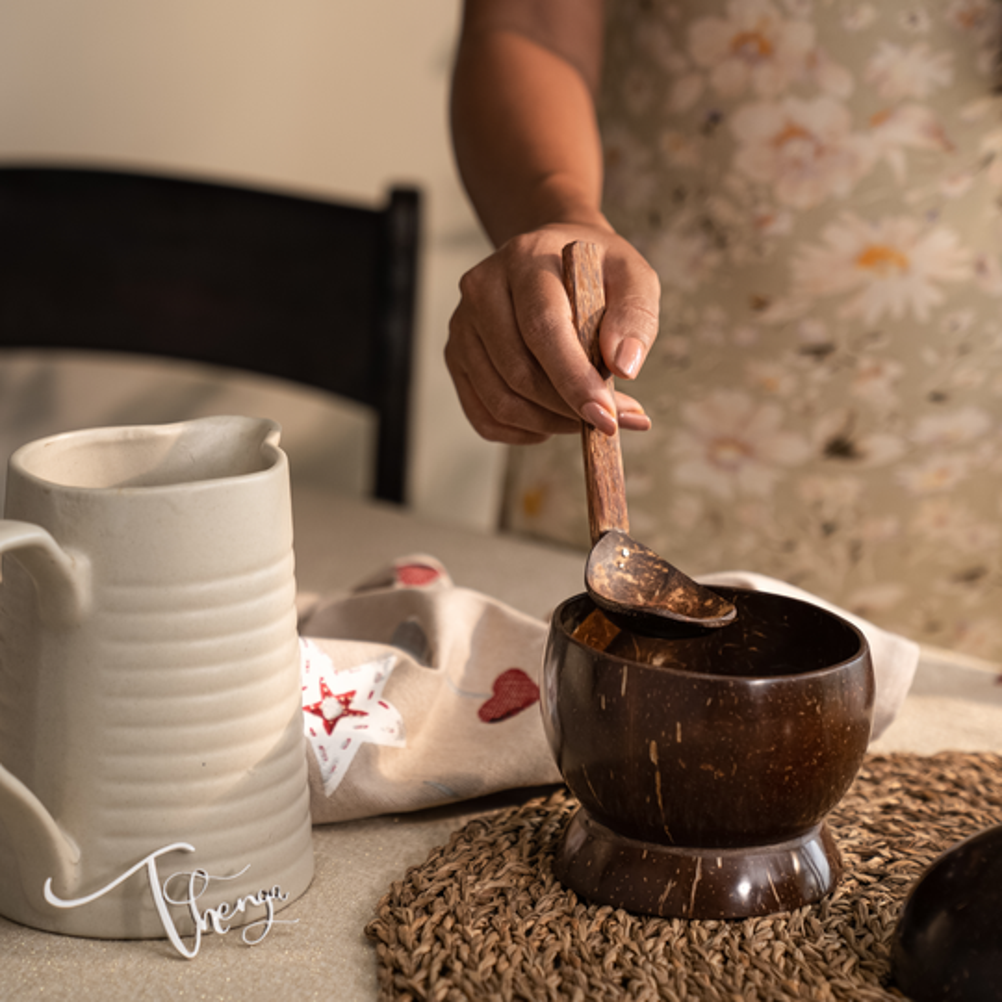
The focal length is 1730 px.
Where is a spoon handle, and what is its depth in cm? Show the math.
Location: (590, 438)
Edges: (579, 242), (609, 527)
Apparent span = sqrt((609 - 579)^2 + (527 - 242)^2) = 287 px
Actual span: about 11.8 cm
Distance from the camera = focal length * actual span / apparent span = 1730 * 11.8 / 287 = 71.1 cm
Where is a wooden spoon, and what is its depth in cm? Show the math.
Location: (609, 520)
Edges: (565, 249), (657, 635)
Apparent span = sqrt((657 - 565)^2 + (635 - 249)^2) = 397 px
Actual span: about 15.5 cm
Distance from the camera = focal length * actual span / apparent span = 1730 * 15.5 / 397 = 67.5 cm
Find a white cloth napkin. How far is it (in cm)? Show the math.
Location: (455, 689)
Edges: (305, 706), (912, 644)
Apparent span = sqrt((912 - 305)^2 + (706 - 644)^2) = 610 px
Actual span: about 25.6 cm
Distance from the camera = focal length * actual span / apparent span = 1730 * 25.6 / 610 = 72.6 cm
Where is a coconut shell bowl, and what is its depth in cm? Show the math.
Location: (706, 756)
Edges: (557, 863), (865, 641)
Apparent span = sqrt((865 - 557)^2 + (863 - 641)^2) = 380 px
Actual span: about 13.1 cm
Distance from the camera = focal length * actual span / apparent span = 1730 * 13.1 / 380 = 59.6 cm
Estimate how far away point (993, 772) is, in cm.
73.5
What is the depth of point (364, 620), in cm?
80.1
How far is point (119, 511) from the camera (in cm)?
56.3
